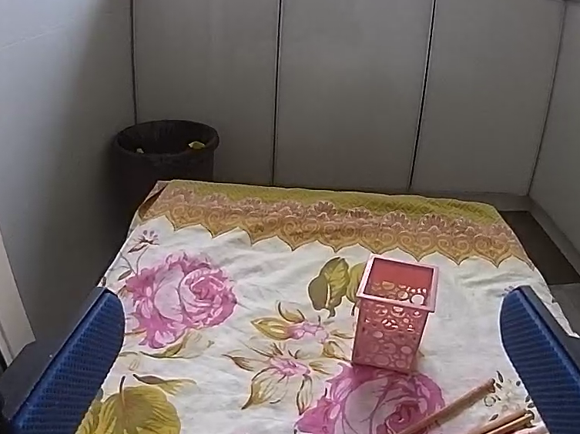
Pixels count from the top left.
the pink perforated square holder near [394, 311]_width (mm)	70
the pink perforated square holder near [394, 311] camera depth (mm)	447
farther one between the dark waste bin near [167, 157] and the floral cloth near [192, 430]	dark waste bin
